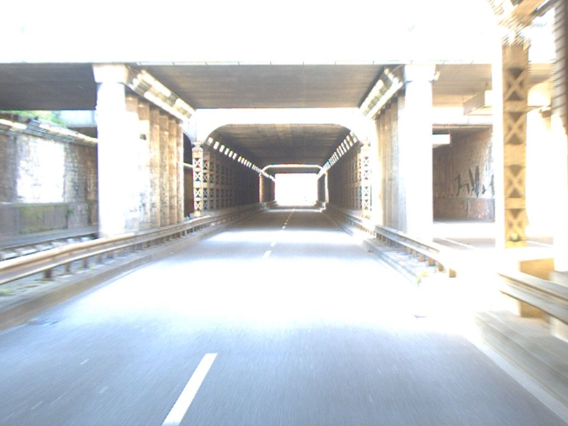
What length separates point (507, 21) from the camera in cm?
1330

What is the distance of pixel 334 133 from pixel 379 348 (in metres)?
41.2

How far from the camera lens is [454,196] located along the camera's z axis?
57583 millimetres

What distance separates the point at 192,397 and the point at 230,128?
3978 cm

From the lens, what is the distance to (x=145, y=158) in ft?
93.0

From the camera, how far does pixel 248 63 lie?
2393 cm

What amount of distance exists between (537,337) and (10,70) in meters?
19.2

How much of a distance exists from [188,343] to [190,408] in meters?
3.45

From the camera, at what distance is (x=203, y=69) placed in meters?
25.2

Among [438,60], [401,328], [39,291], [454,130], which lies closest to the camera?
[401,328]

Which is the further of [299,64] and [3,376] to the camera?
[299,64]

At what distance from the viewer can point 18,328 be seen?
484 inches

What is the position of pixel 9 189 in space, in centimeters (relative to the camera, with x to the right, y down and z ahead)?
(-1015, -85, 3631)

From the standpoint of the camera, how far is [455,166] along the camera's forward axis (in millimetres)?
56931

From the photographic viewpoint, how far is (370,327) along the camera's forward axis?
471 inches

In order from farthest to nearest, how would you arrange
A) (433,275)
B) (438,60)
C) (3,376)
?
(438,60) → (433,275) → (3,376)

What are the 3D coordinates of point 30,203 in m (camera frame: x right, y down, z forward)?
(-10.04, -0.38, 38.77)

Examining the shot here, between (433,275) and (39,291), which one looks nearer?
(39,291)

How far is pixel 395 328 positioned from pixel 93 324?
3868 mm

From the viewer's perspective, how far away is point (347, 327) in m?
12.1

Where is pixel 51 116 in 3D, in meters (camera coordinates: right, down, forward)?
(-10.20, -4.04, 42.73)

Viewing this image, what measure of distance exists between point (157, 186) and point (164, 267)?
8.65m

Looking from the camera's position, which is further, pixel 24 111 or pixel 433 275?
pixel 24 111
